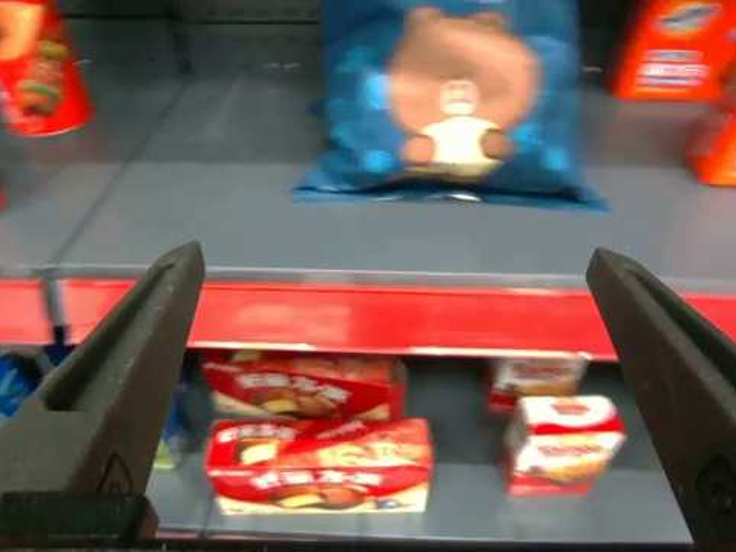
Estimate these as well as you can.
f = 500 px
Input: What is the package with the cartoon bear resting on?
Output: The upper grey shelf
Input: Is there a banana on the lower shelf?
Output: No
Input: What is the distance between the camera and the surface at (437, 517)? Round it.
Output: 24 in.
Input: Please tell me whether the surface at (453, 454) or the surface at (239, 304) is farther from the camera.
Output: The surface at (453, 454).
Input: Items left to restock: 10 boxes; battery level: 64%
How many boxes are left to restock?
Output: 10 boxes
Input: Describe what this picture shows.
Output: Two dark gripper fingers face a grey store shelf with a red edge strip, holding a blue bear-print bag above and red snack boxes below.
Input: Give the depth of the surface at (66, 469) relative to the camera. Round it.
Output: 3 in.
